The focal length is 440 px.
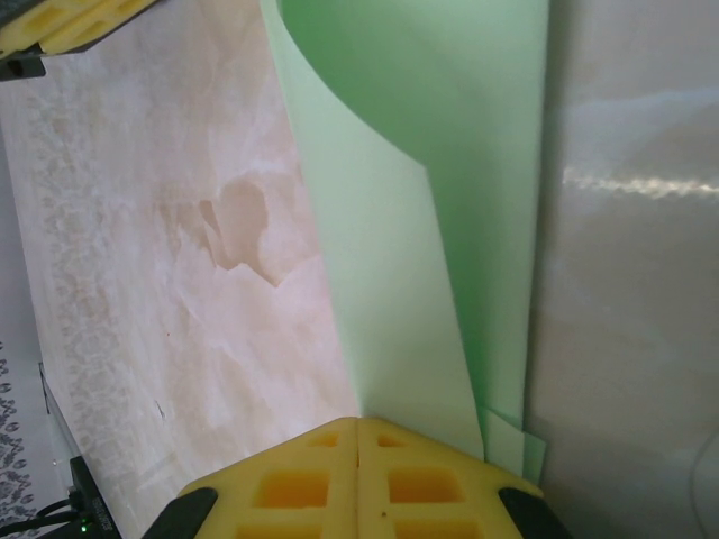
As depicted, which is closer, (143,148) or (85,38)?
(85,38)

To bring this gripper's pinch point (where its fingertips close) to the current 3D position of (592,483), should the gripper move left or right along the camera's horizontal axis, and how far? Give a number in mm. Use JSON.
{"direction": "right", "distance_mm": 33}

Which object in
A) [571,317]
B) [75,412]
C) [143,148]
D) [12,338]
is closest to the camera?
[571,317]

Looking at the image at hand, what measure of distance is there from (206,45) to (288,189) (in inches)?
2.10

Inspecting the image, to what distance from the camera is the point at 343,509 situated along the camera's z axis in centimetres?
5.9

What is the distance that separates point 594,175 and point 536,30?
0.81 inches

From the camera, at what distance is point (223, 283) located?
5.43 inches

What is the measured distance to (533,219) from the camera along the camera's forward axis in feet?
0.20

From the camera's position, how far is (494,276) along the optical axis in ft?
0.22

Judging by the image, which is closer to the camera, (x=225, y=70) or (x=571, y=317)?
(x=571, y=317)

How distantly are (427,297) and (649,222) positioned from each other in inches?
1.35

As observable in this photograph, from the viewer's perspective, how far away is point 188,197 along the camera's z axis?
146mm

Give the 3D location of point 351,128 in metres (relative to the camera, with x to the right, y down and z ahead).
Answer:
(-0.002, -0.027, 0.082)

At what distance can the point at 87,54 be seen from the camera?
0.20m

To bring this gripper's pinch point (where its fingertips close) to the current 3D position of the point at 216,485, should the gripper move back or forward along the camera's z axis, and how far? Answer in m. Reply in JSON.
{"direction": "back", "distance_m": 0.029}

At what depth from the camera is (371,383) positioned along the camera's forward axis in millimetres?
89

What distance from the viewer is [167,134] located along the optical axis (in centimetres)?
15.1

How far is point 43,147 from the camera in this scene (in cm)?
31.5

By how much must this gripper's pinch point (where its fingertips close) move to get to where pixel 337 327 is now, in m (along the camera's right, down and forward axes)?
(-0.006, -0.024, 0.005)

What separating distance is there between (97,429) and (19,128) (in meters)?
0.26

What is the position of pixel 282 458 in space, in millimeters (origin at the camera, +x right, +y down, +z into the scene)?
(-13, 30, 73)

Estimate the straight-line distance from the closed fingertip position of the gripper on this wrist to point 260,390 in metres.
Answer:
0.05

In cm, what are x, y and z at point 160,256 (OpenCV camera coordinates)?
(-7.9, -0.7, 17.4)

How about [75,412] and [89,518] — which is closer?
[89,518]

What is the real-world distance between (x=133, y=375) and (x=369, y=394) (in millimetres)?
191

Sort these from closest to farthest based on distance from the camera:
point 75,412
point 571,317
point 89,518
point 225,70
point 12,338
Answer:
point 571,317, point 225,70, point 89,518, point 75,412, point 12,338

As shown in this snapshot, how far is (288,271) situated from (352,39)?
0.179ft
